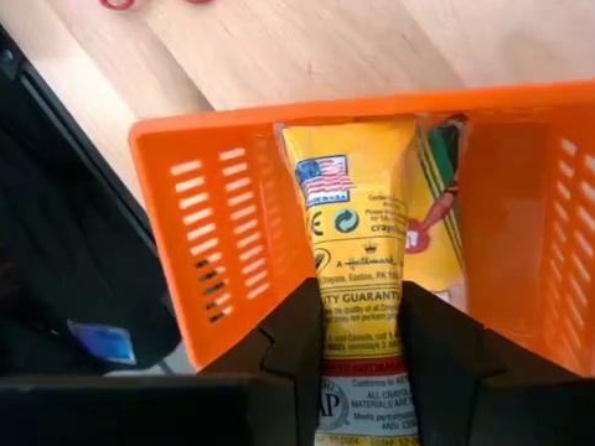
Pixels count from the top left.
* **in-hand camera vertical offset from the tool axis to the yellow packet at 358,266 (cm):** 1.7 up
